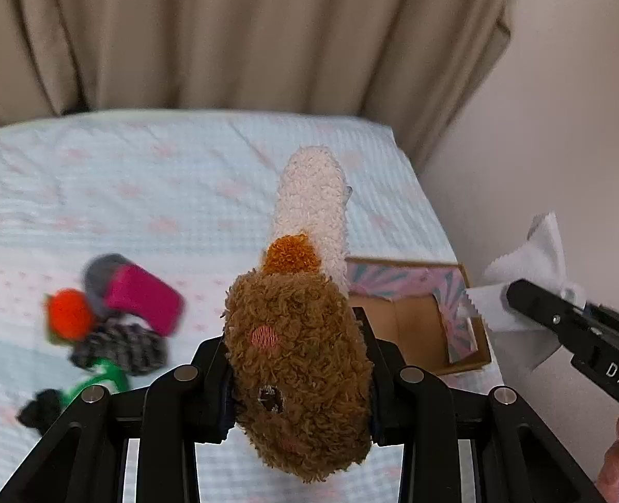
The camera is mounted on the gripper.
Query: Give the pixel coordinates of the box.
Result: (414, 326)
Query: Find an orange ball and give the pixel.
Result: (70, 316)
